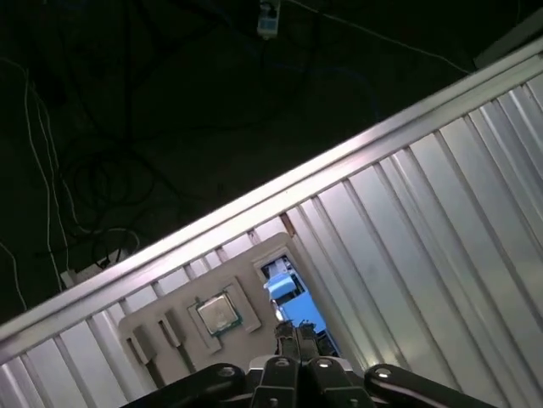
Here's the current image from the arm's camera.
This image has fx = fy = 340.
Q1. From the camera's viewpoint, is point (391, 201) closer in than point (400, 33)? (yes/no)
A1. Yes

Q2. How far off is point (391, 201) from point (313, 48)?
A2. Approximately 102.7 centimeters.

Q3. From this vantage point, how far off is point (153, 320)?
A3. The depth is 35.2 centimeters.

